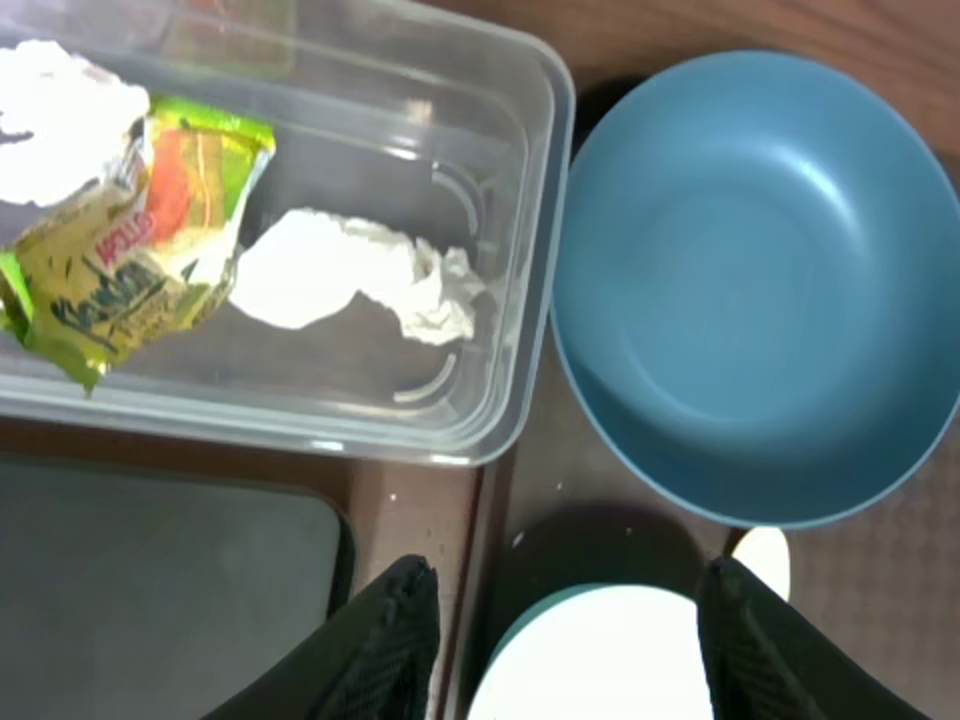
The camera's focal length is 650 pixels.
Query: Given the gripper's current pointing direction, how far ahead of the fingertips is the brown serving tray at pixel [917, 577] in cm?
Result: Approx. 18.3 cm
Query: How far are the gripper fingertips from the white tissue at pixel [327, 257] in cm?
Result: Approx. 19.3 cm
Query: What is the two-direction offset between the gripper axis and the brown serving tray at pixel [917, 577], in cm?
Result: Right 18.5 cm and down 17.8 cm
